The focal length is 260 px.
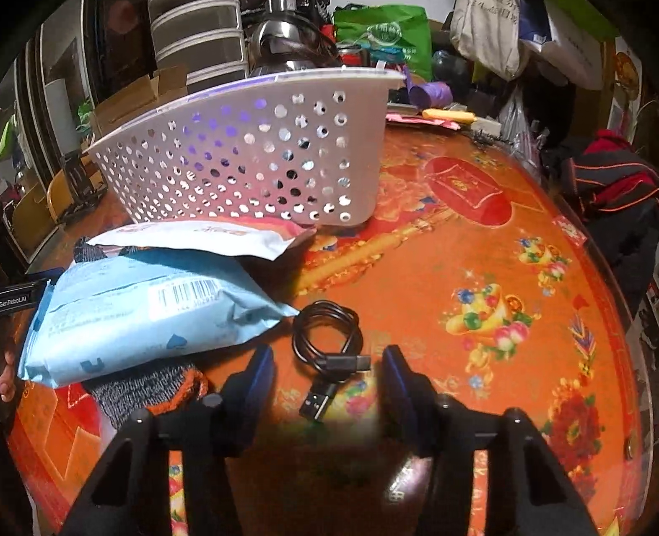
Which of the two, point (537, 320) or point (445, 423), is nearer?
point (445, 423)

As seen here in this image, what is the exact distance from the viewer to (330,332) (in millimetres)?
156

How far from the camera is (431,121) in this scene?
42.0 centimetres

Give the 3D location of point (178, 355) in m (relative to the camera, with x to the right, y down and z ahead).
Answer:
(-0.076, 0.043, 0.108)

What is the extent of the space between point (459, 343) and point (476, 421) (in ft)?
0.286

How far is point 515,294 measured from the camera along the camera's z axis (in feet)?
0.541

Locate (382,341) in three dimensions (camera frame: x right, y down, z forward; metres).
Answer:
(0.033, 0.044, 0.150)

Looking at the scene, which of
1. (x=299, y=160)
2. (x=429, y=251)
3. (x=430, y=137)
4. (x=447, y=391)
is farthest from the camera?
(x=430, y=137)

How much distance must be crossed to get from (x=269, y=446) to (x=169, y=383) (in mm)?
61

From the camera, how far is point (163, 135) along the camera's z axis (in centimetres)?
14.5

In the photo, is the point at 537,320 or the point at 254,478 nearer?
the point at 254,478

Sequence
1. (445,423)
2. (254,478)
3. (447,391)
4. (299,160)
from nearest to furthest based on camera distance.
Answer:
(445,423) → (254,478) → (447,391) → (299,160)

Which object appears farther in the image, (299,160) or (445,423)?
(299,160)

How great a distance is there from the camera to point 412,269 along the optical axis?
18.8cm

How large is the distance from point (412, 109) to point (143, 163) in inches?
19.92

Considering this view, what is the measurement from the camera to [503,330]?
0.476ft

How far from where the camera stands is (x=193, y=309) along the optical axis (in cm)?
10.6

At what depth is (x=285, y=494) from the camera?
0.295 feet

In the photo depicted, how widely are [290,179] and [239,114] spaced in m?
0.061

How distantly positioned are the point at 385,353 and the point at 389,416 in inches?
1.47

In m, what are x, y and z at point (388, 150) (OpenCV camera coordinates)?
(0.088, -0.176, 0.350)

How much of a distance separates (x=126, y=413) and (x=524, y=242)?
0.337 meters

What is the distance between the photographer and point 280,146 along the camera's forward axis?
0.155 m
